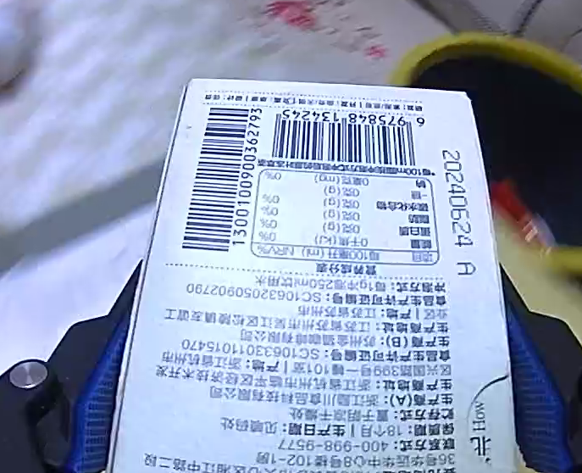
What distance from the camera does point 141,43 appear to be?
288mm

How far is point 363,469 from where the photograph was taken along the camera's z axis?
0.08 meters

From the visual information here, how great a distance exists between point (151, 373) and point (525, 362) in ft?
0.21

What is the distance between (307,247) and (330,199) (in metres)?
0.01

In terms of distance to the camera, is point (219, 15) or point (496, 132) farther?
point (496, 132)

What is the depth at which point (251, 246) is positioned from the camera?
0.319ft

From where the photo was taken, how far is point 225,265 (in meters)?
0.10

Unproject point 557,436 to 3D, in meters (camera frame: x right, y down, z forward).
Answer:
(0.039, 0.032, 0.068)

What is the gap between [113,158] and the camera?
9.39 inches

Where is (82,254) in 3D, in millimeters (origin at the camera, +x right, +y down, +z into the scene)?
(-88, 10, 209)

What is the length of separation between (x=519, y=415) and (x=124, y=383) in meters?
0.07

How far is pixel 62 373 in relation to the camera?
82 mm

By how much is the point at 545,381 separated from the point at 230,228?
63mm

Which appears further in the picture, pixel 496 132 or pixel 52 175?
pixel 496 132

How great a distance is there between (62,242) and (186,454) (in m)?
0.16

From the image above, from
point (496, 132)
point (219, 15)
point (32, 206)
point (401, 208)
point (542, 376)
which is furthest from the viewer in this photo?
point (496, 132)

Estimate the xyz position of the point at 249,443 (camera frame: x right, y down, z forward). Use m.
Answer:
(-0.007, 0.034, 0.080)

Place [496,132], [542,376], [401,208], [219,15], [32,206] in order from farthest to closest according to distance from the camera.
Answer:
[496,132], [219,15], [32,206], [401,208], [542,376]

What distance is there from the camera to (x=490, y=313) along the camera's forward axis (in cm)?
9.2

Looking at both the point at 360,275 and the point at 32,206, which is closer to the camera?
the point at 360,275

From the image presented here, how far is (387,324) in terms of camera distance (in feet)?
0.30

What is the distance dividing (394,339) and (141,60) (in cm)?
24.7

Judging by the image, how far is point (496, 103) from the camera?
444 mm
